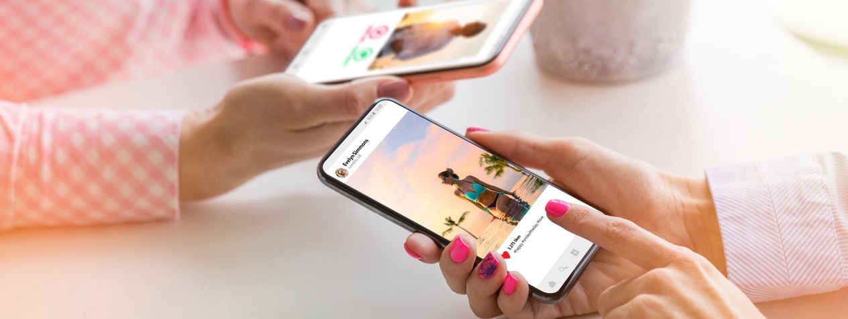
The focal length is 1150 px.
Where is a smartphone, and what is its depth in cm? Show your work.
Location: (455, 193)
Edge pixels: (346, 135), (588, 262)
Size in pixels = √((588 - 346)² + (262 - 135)²) = 273 px
Actual size ≈ 14.3 cm
Distance = focal length × actual size / size in pixels = 1150 × 14.3 / 273 = 60.2 cm
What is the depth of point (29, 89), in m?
0.821
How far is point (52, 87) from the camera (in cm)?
83.1
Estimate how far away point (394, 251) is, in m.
0.641
